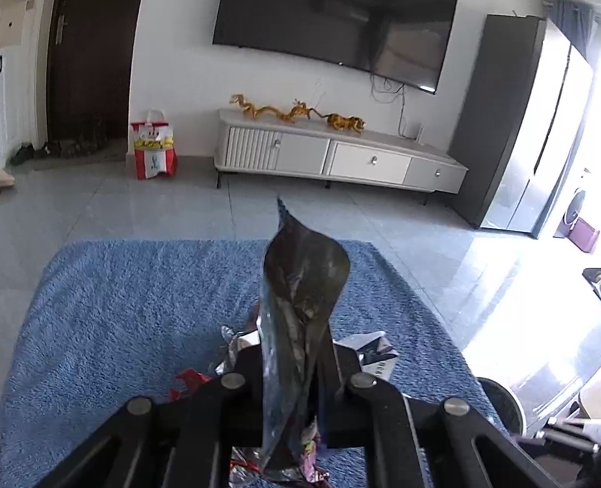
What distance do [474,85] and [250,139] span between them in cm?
182.1

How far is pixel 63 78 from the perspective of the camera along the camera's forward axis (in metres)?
1.66

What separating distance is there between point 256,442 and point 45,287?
1.440ft

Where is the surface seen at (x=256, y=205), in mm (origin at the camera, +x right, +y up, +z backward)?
(-237, 207, -1624)

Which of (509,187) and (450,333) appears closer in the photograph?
(450,333)

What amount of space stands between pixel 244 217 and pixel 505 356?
1380mm

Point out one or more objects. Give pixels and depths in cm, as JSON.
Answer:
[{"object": "blue rug", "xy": [113, 314], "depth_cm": 33.5}, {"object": "wall TV", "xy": [333, 5], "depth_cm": 140.6}, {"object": "dark fridge", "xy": [522, 124], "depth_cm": 155.0}, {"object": "dark door", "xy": [98, 35], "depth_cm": 156.7}, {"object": "white TV cabinet", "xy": [338, 154], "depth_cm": 176.8}, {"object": "snack wrapper", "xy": [298, 304], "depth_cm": 8.5}]

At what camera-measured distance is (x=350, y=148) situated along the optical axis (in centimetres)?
175.9

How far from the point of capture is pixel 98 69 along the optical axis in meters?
1.74

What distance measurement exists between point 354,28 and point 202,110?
106.9 centimetres

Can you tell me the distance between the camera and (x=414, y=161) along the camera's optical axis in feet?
6.31

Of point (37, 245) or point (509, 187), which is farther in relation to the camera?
point (509, 187)

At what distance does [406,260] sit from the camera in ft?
4.82

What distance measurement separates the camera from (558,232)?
244.5 cm

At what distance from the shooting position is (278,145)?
164.1 cm

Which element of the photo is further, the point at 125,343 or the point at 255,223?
the point at 255,223

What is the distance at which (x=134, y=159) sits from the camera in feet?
5.68

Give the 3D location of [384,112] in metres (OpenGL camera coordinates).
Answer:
(0.592, 0.921, -1.957)
